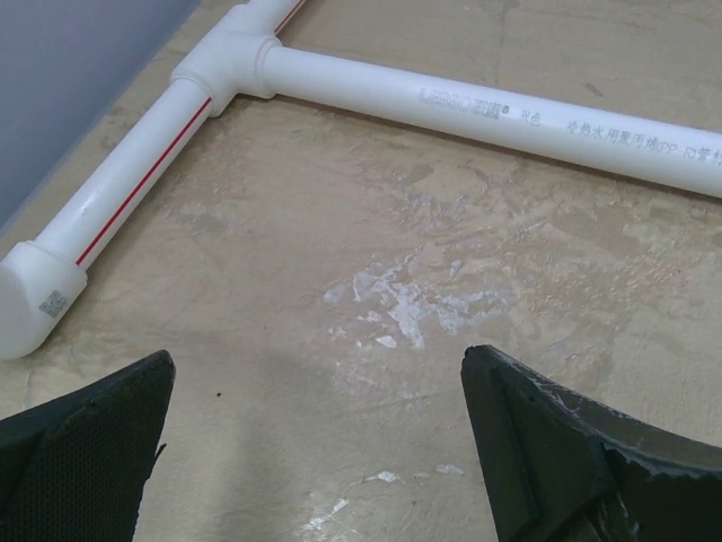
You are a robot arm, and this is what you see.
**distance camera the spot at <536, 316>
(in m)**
0.198 m

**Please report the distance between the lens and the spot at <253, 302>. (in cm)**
21.6 cm

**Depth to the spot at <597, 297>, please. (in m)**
0.200 m

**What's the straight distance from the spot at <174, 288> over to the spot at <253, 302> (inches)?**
1.6 in

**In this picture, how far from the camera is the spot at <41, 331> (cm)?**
20.4 cm

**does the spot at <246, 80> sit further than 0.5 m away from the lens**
no

